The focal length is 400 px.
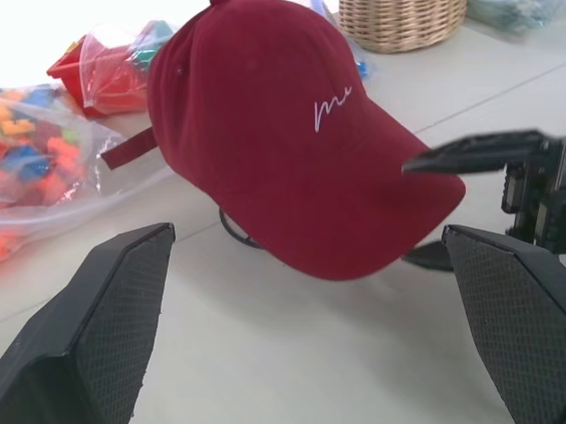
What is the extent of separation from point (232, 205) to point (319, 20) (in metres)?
0.141

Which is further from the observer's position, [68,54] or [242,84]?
[68,54]

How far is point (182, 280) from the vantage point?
34.6cm

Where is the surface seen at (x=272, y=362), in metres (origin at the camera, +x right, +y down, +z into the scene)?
(-0.008, 0.109, 0.287)

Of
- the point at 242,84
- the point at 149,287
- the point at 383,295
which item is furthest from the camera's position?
the point at 383,295

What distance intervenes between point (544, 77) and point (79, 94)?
614mm

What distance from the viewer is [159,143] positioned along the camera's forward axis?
0.964 ft

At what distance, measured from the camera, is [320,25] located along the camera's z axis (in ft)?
0.878

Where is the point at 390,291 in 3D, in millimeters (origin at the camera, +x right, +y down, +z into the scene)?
(86, 63, 319)

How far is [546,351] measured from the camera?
0.065m

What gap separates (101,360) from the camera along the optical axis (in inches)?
2.46

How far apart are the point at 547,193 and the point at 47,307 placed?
0.231 metres

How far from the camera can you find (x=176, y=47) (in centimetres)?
26.8

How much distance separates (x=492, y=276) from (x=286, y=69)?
19.7cm

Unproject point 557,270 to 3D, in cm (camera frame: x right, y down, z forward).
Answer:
(4.9, 1.0, 7.1)

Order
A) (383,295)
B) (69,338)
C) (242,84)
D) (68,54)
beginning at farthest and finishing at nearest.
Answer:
(68,54) > (383,295) > (242,84) > (69,338)

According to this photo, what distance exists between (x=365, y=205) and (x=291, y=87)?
3.45 inches

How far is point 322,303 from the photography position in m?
0.317

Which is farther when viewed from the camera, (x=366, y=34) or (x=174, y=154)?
(x=366, y=34)

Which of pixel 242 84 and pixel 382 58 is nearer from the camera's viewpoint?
pixel 242 84

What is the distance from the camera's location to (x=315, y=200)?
25.5 centimetres

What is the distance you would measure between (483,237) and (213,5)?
245 mm

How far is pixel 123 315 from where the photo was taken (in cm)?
7.0
